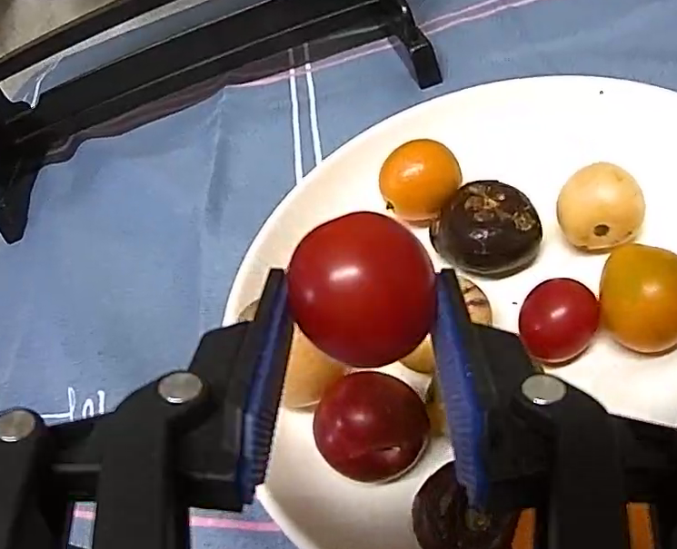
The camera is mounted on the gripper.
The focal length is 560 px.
Question: Is it the case that the spot at (593,457) is closer to the camera than the spot at (399,371)?
Answer: Yes

Question: Is it the case that the spot at (533,131) is closer to the camera than the spot at (26,479)?
Answer: No

Question: Is it the case that the spot at (647,542) is closer to the camera than the spot at (144,191)?
Answer: Yes

Question: Report the depth value at the spot at (284,290). Roughly is fine.
Answer: About 114 mm

Question: So how far is the spot at (144,191) from the spot at (399,371)? Roughly is fine.
Answer: About 223 mm

